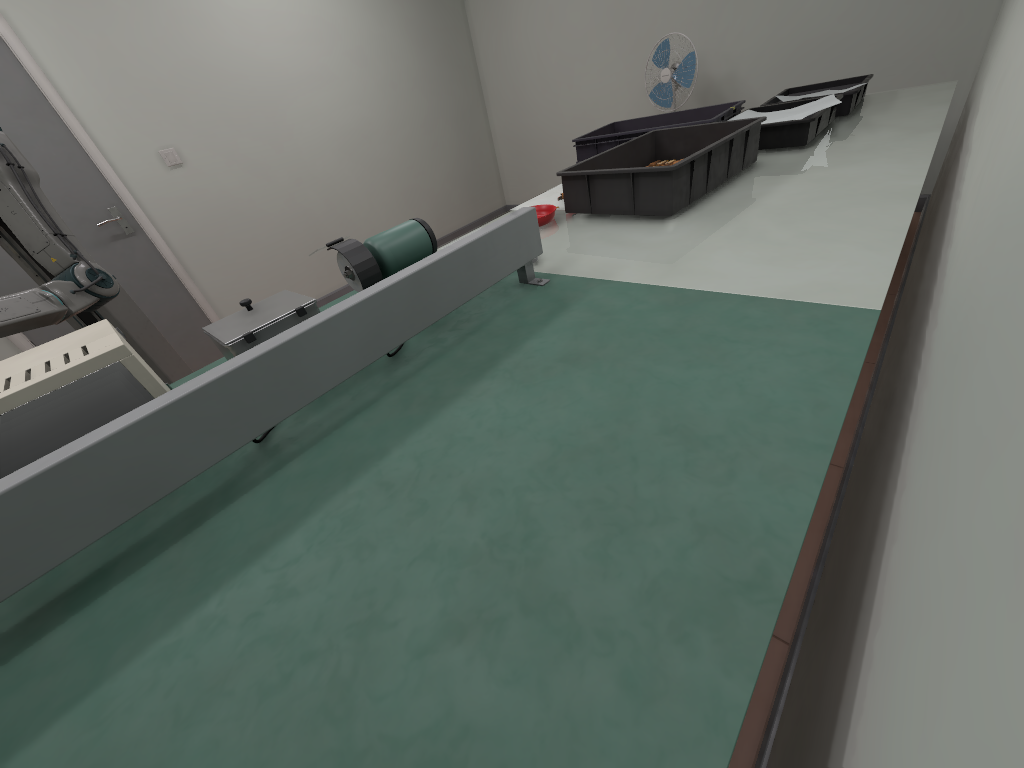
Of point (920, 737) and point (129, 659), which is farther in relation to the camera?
point (129, 659)

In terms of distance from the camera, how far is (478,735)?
30.5cm

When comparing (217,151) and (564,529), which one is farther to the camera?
(217,151)

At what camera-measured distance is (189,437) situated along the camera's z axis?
53.6 cm

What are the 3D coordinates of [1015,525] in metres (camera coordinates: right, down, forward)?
(0.210, 0.059, 0.168)

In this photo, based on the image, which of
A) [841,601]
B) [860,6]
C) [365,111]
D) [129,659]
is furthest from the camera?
[365,111]

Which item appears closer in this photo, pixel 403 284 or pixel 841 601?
pixel 841 601

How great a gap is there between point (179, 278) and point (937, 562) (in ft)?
11.554

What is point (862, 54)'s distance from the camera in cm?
228.6

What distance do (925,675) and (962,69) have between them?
3.379m

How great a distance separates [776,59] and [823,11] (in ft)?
0.896

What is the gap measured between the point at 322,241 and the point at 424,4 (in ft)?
7.125

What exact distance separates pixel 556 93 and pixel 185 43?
2649 mm

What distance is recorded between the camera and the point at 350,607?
409 mm

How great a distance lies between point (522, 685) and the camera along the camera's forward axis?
1.064 feet

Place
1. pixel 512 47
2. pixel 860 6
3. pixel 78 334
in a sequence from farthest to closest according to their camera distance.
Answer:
1. pixel 512 47
2. pixel 860 6
3. pixel 78 334

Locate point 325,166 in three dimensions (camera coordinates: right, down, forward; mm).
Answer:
(-1447, -1688, 3112)

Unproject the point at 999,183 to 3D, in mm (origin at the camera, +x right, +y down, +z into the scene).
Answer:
(553, -228, 455)

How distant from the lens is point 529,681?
1.068ft

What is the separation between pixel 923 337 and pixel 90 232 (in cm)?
358.2

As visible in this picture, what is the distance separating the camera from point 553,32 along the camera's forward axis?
3.262 meters

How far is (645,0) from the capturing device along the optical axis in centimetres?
277.2

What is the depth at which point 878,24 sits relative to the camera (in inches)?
86.24
